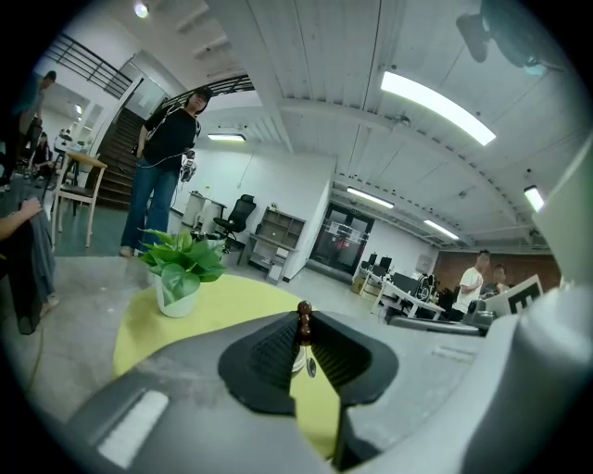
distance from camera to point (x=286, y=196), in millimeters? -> 2788 mm.
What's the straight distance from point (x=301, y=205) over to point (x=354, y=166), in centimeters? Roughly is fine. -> 147 cm.
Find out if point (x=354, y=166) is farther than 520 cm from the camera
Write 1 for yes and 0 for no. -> 0
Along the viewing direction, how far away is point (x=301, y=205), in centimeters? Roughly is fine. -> 274 cm.
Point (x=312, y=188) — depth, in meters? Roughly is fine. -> 2.73 m.
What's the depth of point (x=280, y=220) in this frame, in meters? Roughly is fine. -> 2.75 m.
